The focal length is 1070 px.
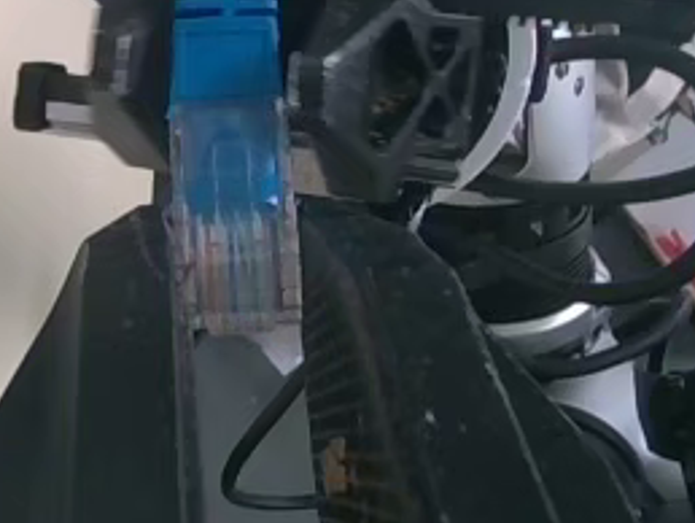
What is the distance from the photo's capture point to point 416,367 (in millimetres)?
73

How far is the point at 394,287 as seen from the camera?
0.261ft

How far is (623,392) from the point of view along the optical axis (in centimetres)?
35.0

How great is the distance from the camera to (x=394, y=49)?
0.474 ft

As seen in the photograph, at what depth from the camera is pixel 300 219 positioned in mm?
96

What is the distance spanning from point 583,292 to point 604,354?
0.101ft

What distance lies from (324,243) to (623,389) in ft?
0.914

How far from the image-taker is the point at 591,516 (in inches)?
2.64

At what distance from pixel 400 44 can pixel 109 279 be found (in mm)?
78

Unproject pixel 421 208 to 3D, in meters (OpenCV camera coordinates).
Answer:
(0.018, -0.014, 0.283)

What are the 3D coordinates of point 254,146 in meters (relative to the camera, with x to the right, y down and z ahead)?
(-0.009, -0.011, 0.101)

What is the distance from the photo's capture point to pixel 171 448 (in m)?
0.064

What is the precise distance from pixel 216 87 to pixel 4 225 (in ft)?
1.198

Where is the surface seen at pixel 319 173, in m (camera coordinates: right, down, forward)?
(-0.004, -0.012, 0.146)

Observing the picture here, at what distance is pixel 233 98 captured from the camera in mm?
104

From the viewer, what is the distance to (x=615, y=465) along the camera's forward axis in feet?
1.142
